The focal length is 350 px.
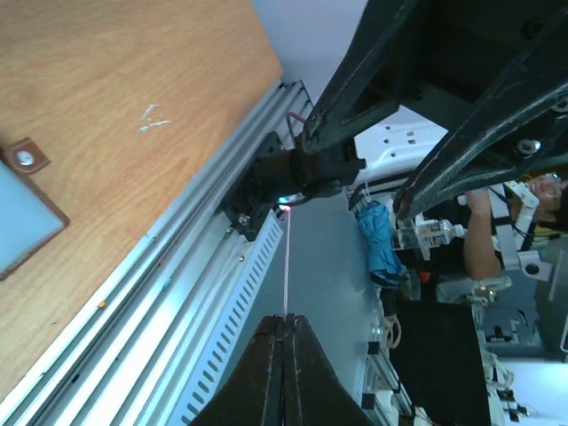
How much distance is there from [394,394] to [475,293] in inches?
93.72

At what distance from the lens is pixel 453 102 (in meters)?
0.16

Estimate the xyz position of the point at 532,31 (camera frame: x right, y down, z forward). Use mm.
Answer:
(87, -62, 118)

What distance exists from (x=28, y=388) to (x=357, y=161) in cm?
35.8

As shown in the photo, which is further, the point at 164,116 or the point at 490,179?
the point at 164,116

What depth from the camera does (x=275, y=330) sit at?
0.08m

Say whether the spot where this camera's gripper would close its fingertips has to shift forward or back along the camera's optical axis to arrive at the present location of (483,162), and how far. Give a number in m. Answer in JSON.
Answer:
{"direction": "forward", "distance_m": 0.039}

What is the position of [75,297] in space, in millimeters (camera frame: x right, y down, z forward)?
(-156, 66, 261)

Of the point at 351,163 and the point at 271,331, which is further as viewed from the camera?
the point at 351,163

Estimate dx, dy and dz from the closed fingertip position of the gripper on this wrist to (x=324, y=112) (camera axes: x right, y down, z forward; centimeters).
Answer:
(1.5, -6.8, 2.7)

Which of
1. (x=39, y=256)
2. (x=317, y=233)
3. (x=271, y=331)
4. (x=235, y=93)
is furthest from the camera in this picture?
(x=317, y=233)

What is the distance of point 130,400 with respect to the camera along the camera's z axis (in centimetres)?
28.1

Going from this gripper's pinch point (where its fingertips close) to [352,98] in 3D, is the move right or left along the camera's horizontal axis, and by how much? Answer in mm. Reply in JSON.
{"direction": "right", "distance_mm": 26}

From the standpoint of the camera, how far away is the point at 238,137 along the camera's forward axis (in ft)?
1.60

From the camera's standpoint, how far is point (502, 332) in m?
2.90

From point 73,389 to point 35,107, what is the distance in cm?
21.1

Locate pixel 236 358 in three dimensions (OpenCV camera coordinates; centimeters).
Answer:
(-5.1, 16.9, 39.3)

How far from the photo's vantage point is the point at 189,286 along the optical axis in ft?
1.18

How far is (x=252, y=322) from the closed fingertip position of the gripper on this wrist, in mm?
354

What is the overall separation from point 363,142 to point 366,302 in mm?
480

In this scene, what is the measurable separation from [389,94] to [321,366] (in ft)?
0.44

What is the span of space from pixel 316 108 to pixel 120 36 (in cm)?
30.9

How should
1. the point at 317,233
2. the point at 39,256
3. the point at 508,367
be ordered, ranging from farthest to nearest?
the point at 508,367 → the point at 317,233 → the point at 39,256

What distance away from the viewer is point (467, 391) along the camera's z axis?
4.028ft

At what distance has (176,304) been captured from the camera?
34.0 centimetres

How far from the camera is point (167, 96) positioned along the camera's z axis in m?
0.38
